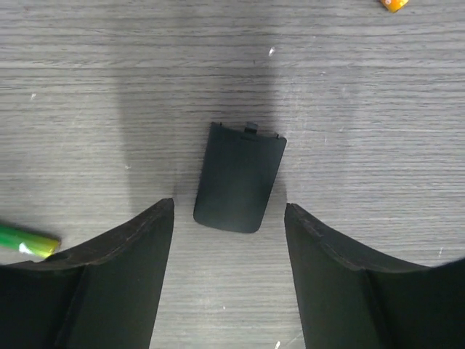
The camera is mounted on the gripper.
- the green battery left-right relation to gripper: Left.
